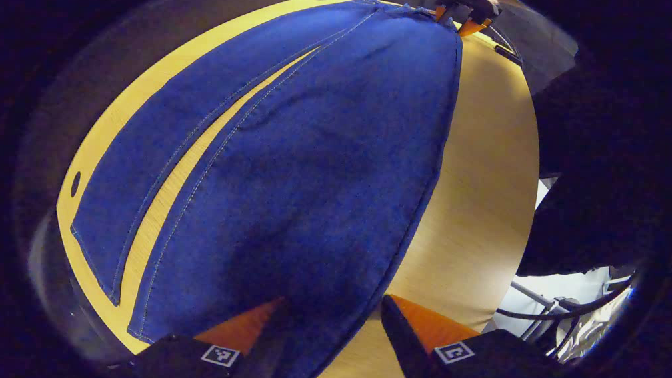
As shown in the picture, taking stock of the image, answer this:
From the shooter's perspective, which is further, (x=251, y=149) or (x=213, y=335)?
(x=251, y=149)

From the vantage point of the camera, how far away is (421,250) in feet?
0.444

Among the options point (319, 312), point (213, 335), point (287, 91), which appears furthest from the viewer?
point (287, 91)

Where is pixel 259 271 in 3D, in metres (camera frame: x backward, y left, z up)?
(-0.120, 0.050, -0.059)

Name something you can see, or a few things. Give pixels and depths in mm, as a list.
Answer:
- wooden table [481, 205]: 148 mm

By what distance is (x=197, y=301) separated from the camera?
4.10 inches

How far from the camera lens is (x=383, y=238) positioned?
0.436 ft

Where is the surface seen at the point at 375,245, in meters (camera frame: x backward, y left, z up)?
(-0.130, -0.025, -0.041)

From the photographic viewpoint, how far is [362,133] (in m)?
0.157

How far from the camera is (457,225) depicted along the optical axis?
0.142 metres

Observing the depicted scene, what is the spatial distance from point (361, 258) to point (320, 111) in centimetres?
12.6

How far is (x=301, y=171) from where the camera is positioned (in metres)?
0.138

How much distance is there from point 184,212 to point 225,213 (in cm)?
3.5

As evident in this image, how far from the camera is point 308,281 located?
0.121 metres

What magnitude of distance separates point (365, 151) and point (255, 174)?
7.7cm

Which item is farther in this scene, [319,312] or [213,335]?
[319,312]

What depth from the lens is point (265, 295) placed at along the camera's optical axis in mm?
115

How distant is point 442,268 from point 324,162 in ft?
0.395
